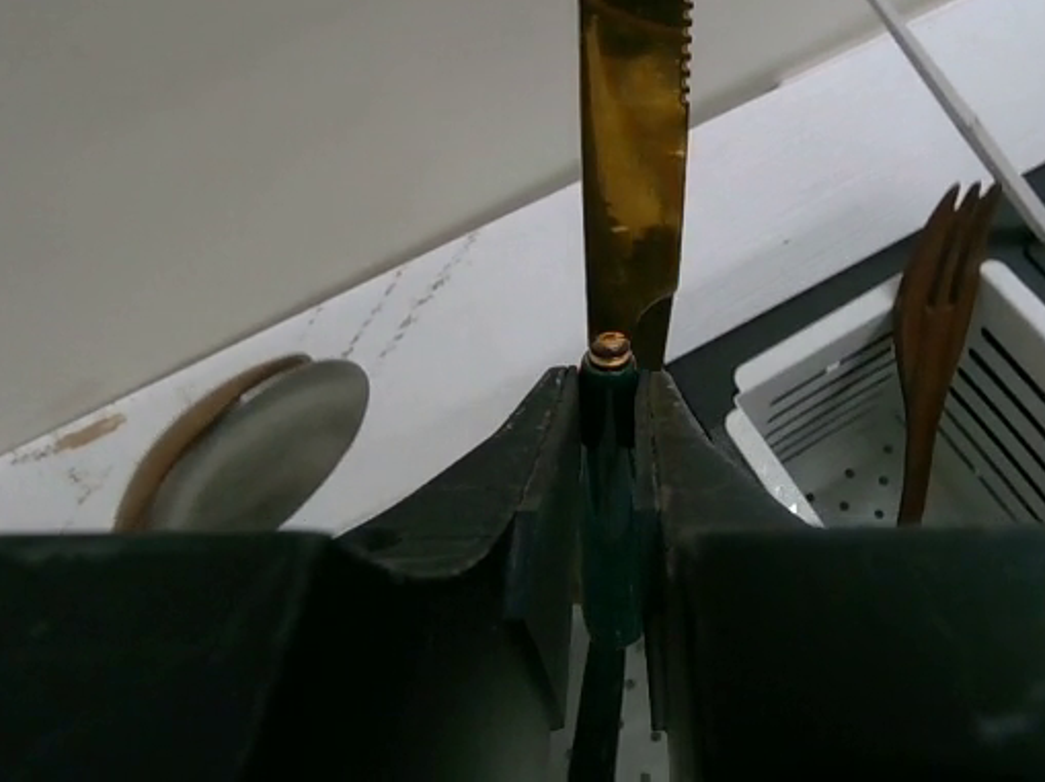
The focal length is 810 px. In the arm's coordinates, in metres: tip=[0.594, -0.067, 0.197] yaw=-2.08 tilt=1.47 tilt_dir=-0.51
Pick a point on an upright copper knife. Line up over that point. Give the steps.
Upright copper knife: at (637, 62)
Spot straight below the gripper: (606, 388)
Error right in the image ≈ 0.010 m
Error up in the image ≈ 0.021 m
Image right, in the arm's axes = (cos(yaw), sin(yaw)) = (cos(-2.08), sin(-2.08)) = (-0.487, -0.873)
Image up, in the arm's axes = (-sin(yaw), cos(yaw)) = (0.873, -0.487)
Move = error right · image right + error up · image up = 0.010 · (-0.487, -0.873) + 0.021 · (0.873, -0.487) = (0.013, -0.019) m
New position = tip + move = (0.594, -0.067) + (0.013, -0.019) = (0.607, -0.086) m
Length of the move = √(0.013² + (-0.019)²) = 0.023 m
Already lined up (within 0.02 m)? 0.023 ≥ 0.02, so no
